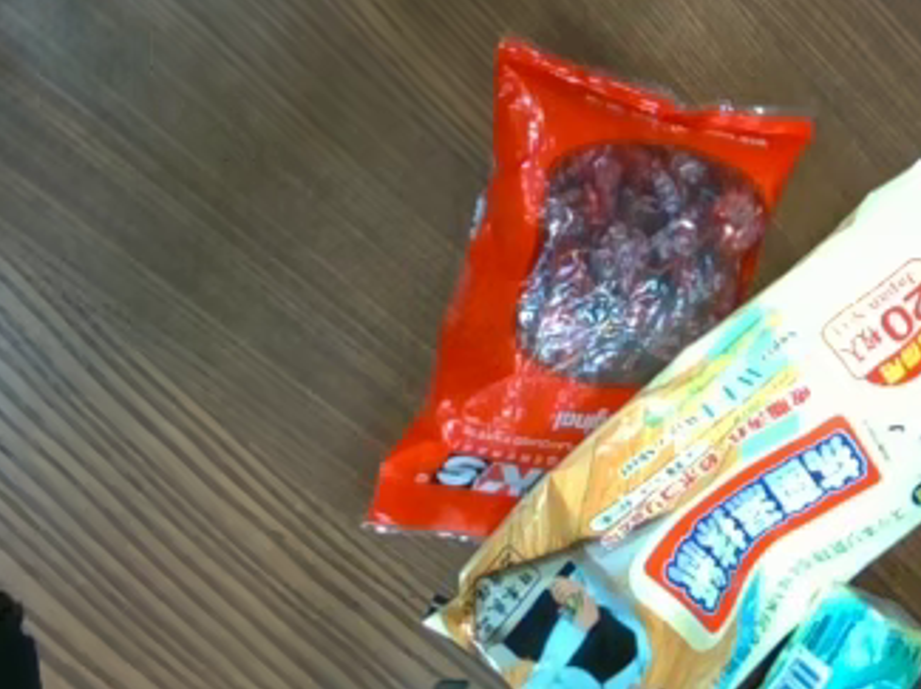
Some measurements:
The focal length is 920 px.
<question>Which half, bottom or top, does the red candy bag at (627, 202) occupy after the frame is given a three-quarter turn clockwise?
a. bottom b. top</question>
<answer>b. top</answer>
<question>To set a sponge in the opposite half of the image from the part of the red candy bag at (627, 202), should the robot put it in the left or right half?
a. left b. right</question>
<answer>a. left</answer>
